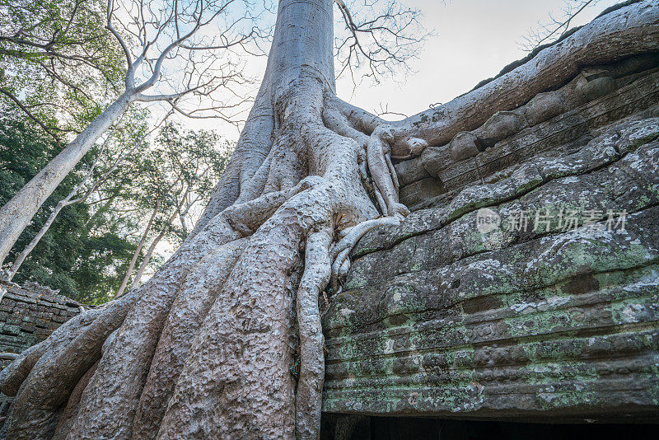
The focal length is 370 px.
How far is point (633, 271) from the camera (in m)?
1.231
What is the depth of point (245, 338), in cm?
158.5
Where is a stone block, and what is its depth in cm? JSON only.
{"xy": [499, 128], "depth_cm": 272.2}
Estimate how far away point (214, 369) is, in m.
1.529
